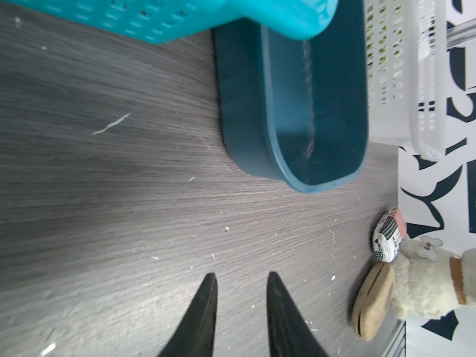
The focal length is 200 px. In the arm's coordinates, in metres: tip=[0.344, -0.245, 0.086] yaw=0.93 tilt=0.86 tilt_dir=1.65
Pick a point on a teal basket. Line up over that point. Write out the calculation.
Teal basket: pixel (156, 21)
Spot straight below the gripper: (177, 249)
Error right in the picture ~ -0.032 m
Error up in the picture ~ 0.121 m
Picture right, in the arm's axes = (cos(yaw), sin(yaw)) = (cos(0.93), sin(0.93)) = (0.598, 0.802)
Picture up, in the arm's axes = (-sin(yaw), cos(yaw)) = (-0.802, 0.598)
Move = error right * picture right + error up * picture up = -0.032 * (0.598, 0.802) + 0.121 * (-0.802, 0.598) = (-0.116, 0.047) m
Target = tip + move = (0.344, -0.245) + (-0.116, 0.047) = (0.228, -0.198) m
Distance to move = sqrt((-0.116)**2 + 0.047**2) = 0.125 m
Lined up already (within 0.02 m)? 0.125 >= 0.02, so no
